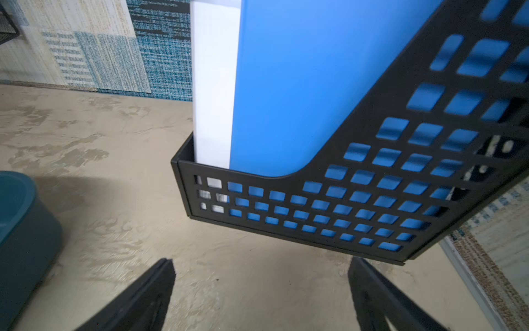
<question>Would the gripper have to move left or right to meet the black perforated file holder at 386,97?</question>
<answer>Right, that's it.</answer>
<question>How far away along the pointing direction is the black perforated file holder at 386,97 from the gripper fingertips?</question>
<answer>0.050 meters from the fingertips.</answer>
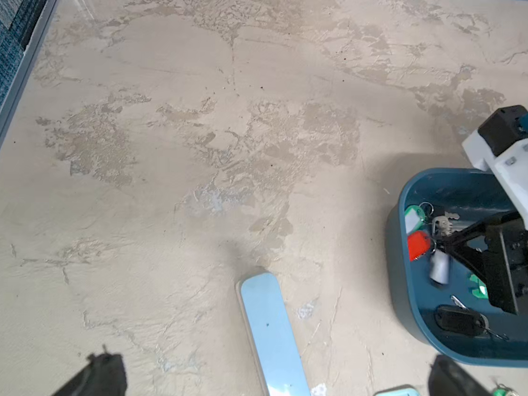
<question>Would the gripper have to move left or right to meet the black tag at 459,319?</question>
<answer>Right, that's it.</answer>
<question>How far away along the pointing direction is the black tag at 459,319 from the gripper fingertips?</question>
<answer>0.170 meters from the fingertips.</answer>
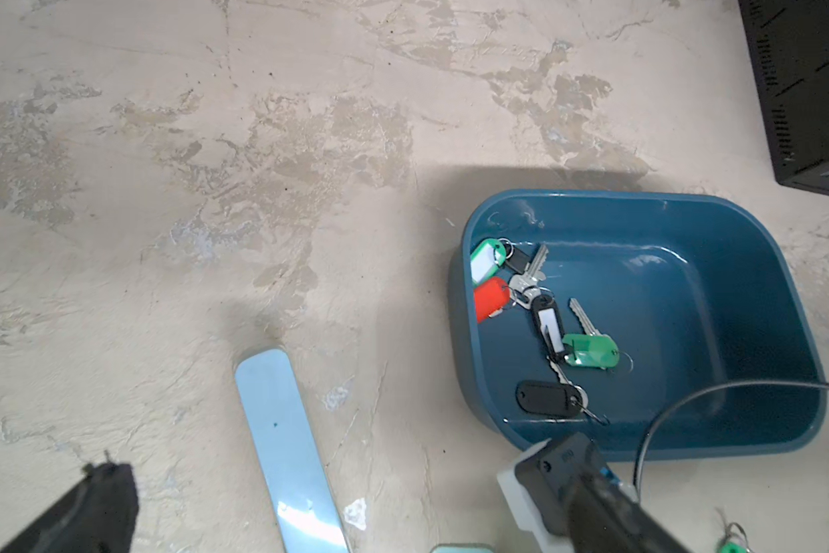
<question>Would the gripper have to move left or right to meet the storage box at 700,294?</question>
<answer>Right, that's it.</answer>
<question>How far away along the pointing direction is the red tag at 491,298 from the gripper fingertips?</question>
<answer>0.226 meters from the fingertips.</answer>
